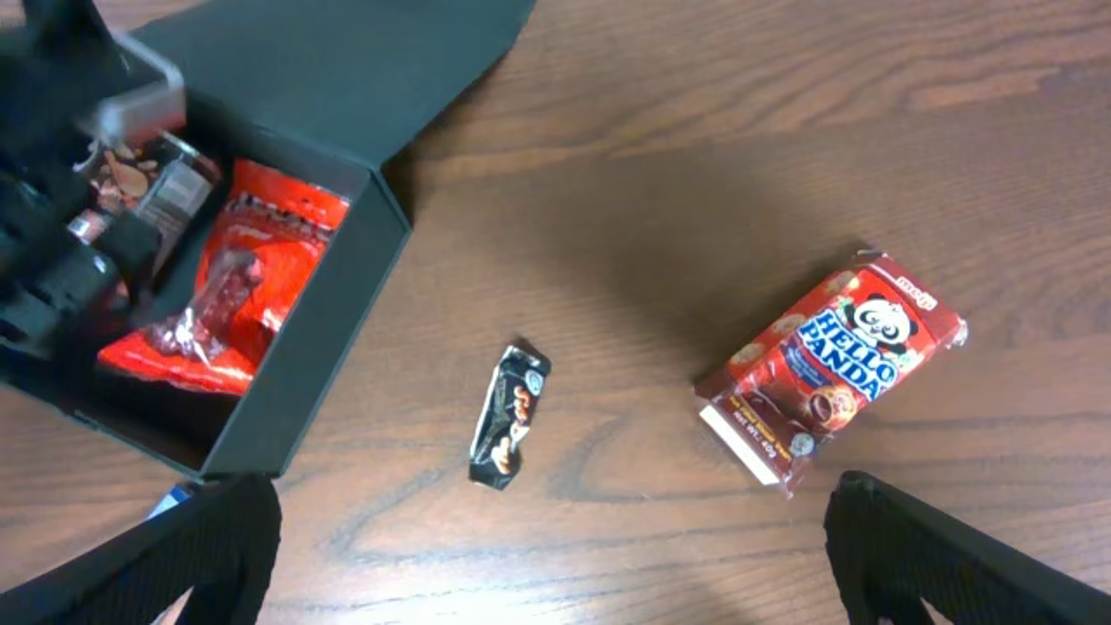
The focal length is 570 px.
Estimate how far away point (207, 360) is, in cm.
30.9
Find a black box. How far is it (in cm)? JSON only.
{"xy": [322, 78], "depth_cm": 33.7}
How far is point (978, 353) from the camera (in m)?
0.358
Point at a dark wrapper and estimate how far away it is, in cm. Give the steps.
Location: (523, 370)
Endpoints: (486, 485), (527, 352)
Span in pixels = √((527 - 486)² + (485 - 352)²) = 139 px
Physical span ≈ 8.1 cm
Depth = focal length × physical span / span in pixels = 570 × 8.1 / 139 = 33.2 cm
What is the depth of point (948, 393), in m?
0.352
